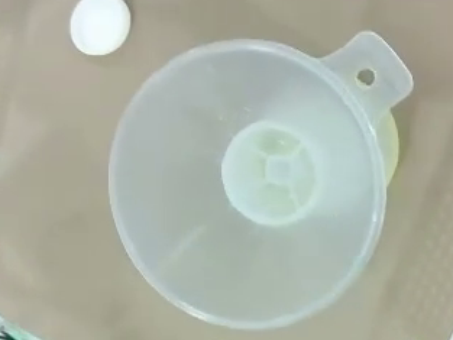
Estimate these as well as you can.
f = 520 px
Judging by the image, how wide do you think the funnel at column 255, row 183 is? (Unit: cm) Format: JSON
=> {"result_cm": 9.7}
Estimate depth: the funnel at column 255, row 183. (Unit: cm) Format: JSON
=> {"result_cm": 22.7}
